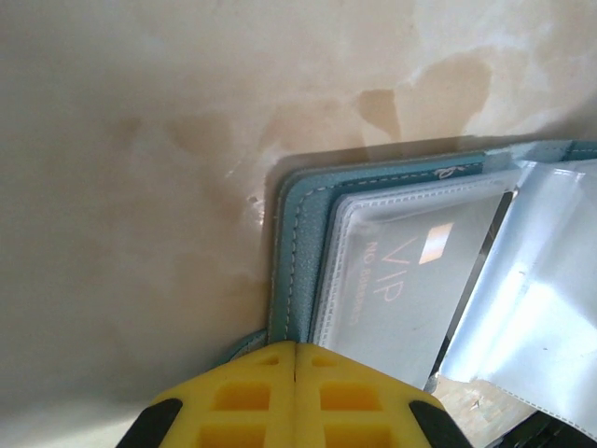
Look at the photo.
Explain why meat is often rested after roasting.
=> Resting lets the juices settle back through the meat so that fewer run out when it is carved.
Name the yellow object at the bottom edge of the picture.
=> The gripper's fingers
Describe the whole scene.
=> A teal card holder with stitched edges lies on a shiny beige, marbled surface. Its clear plastic sleeves are visible, and one holds a grey card printed with VIP. Yellow gripper fingers reach in from the bottom of the view.
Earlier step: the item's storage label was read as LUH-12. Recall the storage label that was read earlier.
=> The storage label was LUH-12.
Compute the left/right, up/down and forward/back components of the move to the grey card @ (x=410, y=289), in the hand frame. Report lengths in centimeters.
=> Right: 3.1 centimetres / up: 1.4 centimetres / forward: 1.2 centimetres.
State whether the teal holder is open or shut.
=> Open
